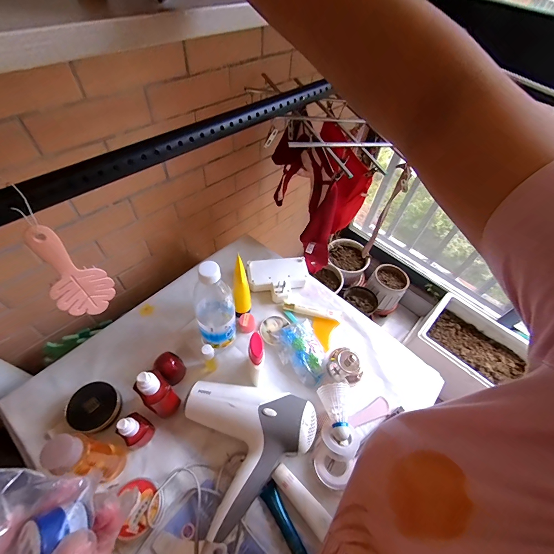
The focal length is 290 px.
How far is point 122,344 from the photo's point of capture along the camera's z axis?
1.860 feet

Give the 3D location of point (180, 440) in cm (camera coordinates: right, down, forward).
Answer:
(-16.1, 27.2, 47.9)

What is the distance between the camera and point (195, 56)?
56.9cm

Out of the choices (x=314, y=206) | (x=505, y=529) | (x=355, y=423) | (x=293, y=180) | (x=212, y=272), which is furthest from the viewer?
(x=293, y=180)

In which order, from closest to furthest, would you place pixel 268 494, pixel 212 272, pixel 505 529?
pixel 505 529
pixel 212 272
pixel 268 494

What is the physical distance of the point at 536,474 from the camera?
0.515ft

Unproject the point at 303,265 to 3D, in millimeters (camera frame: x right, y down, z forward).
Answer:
(64, -28, 683)

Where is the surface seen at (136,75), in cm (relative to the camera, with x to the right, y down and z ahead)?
(-25.6, -36.8, 52.4)

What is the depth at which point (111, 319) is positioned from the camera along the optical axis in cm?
82.0

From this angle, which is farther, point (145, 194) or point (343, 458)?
point (145, 194)

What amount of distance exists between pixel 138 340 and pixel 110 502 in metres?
0.42

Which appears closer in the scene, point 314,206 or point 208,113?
point 208,113

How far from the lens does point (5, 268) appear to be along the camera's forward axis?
54.9cm

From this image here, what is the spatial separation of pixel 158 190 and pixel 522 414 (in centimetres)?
74.4

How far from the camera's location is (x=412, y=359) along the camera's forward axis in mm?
600

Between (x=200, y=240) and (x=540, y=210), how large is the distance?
33.60 inches

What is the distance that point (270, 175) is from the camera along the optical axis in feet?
3.01

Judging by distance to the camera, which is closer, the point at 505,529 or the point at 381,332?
the point at 505,529

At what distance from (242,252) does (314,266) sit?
0.825ft

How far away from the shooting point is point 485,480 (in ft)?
0.58

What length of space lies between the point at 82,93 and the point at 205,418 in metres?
0.57

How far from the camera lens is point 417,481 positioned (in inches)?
8.40

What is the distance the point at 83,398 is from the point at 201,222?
0.55 metres
